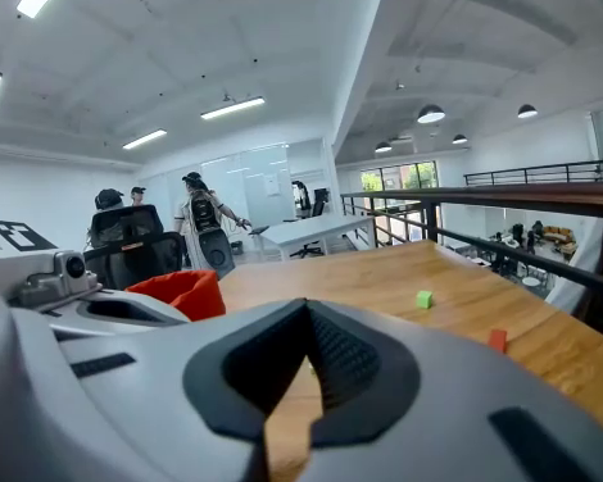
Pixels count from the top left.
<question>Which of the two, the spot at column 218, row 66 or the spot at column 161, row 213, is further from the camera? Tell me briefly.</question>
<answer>I'd go with the spot at column 161, row 213.</answer>
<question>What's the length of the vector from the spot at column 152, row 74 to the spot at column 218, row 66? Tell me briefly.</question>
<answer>Looks like 4.0 feet.</answer>
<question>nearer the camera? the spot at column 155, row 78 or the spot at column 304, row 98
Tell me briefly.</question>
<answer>That would be the spot at column 155, row 78.</answer>
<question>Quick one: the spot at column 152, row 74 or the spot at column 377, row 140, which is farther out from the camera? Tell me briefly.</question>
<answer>The spot at column 377, row 140 is farther.</answer>
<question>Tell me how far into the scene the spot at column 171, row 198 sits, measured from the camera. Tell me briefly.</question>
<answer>14.1 feet from the camera.</answer>
